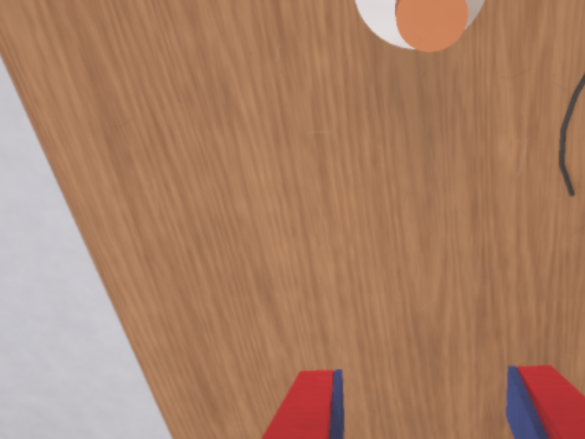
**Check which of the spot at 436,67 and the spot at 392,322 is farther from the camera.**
the spot at 392,322

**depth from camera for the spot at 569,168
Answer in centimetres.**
roughly 50.7 cm

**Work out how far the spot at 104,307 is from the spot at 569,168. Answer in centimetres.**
roughly 128.8 cm

